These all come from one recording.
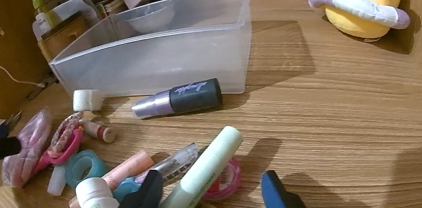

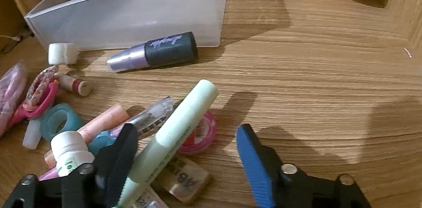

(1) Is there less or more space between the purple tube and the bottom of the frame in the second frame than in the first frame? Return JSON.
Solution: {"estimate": "more"}
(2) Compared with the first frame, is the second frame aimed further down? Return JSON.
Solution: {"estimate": "yes"}
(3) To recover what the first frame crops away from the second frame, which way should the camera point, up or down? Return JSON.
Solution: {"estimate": "down"}
